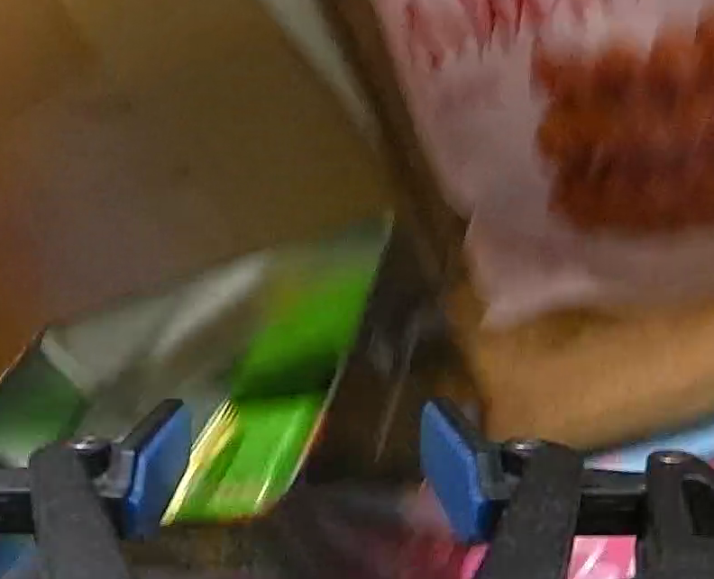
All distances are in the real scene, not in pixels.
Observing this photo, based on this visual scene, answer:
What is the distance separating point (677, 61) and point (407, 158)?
16.9 centimetres

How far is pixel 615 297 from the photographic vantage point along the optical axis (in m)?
0.261

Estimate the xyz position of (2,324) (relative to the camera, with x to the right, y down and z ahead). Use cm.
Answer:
(-26.2, 2.9, 45.0)

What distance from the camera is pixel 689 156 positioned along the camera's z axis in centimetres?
21.6

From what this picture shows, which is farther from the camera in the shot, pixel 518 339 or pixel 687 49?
pixel 518 339

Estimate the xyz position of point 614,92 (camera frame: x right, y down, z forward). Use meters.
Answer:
(0.092, -0.068, 0.218)

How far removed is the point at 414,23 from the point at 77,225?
0.825 ft

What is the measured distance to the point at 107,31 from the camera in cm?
31.3

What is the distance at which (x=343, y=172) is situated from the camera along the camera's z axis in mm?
362

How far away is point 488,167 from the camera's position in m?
0.268

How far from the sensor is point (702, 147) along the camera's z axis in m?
0.212

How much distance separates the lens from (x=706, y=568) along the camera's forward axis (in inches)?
2.36

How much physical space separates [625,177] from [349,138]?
0.162m

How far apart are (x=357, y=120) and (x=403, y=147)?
2.8cm

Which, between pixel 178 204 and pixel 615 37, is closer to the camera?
pixel 615 37

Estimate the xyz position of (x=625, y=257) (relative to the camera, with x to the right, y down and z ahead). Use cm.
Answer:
(10.6, -1.1, 25.1)

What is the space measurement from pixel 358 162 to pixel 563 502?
295 mm

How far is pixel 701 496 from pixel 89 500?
0.080 m

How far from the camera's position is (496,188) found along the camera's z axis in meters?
0.272

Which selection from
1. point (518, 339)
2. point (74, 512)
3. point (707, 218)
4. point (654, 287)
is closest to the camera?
point (74, 512)

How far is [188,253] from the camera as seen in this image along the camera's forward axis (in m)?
0.398

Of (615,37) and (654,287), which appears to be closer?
(615,37)

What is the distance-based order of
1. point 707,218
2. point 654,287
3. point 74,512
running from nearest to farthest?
point 74,512 → point 707,218 → point 654,287
